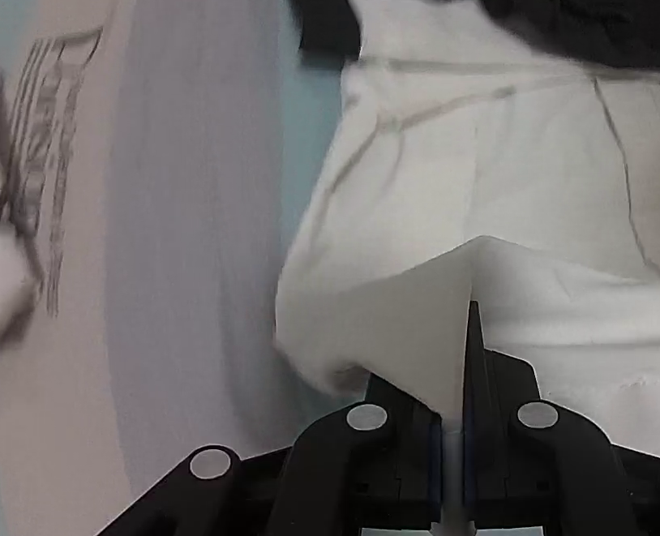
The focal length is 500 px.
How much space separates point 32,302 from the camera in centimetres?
34.9

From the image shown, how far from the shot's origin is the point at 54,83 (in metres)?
0.394

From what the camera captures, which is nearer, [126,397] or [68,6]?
[126,397]

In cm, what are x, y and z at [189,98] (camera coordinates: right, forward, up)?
(-11.6, 37.2, 12.8)

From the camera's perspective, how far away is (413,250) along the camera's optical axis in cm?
32.1

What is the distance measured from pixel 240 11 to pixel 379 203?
21.8 centimetres

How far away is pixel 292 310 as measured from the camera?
1.089 feet

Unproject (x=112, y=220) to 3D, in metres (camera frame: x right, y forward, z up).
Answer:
(-0.168, 0.357, 0.030)

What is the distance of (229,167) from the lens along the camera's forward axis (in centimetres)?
35.4

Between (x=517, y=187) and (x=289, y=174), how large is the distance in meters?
0.160

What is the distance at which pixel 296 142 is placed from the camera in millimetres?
354

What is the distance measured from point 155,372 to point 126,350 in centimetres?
2.8

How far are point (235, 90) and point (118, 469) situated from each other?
297 mm

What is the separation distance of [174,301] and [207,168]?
0.320ft

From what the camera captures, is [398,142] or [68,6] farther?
[68,6]

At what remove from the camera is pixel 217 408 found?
0.325m

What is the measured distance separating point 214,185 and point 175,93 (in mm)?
92

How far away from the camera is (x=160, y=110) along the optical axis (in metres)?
0.372

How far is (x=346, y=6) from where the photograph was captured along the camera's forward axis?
363 millimetres

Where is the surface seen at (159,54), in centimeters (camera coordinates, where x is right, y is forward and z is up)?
(-15.5, 38.7, 17.4)

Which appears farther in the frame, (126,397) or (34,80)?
(34,80)
